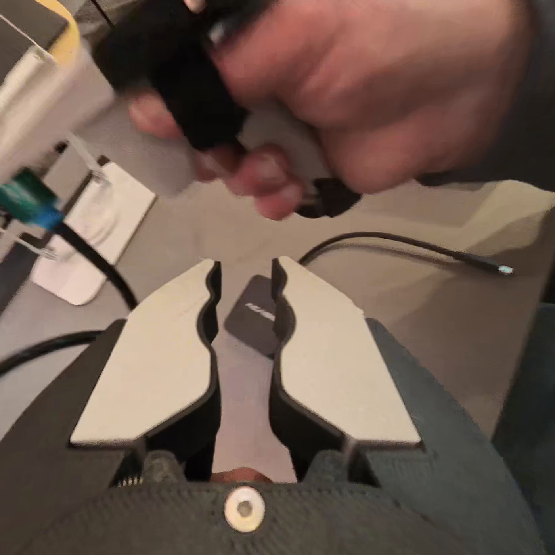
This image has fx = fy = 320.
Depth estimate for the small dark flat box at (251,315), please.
27.8 centimeters
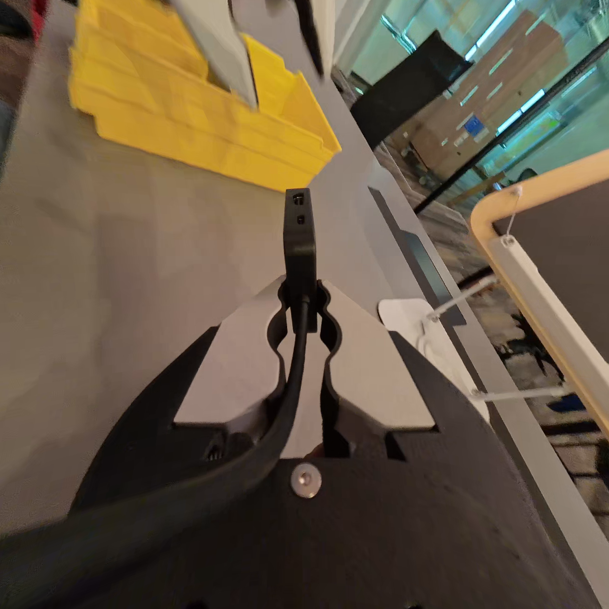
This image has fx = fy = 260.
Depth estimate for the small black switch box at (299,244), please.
10.2 centimeters
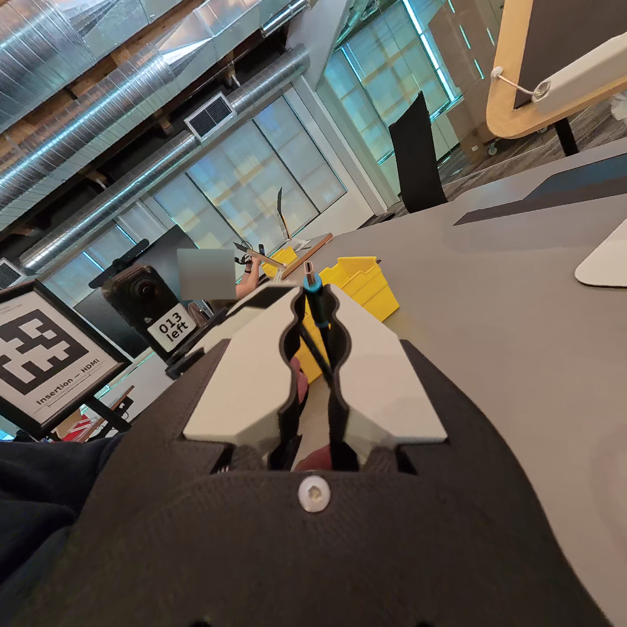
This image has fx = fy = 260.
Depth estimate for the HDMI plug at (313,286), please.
13.9 centimeters
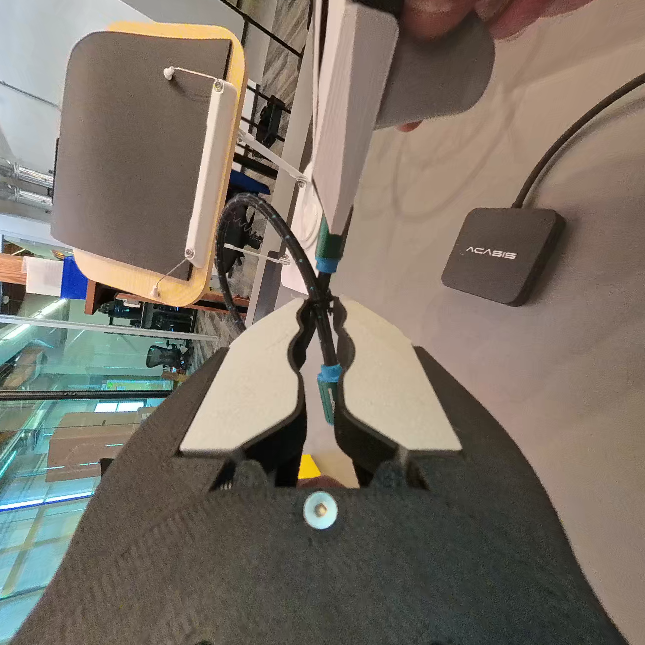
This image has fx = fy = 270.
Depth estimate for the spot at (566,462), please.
15.1 centimeters
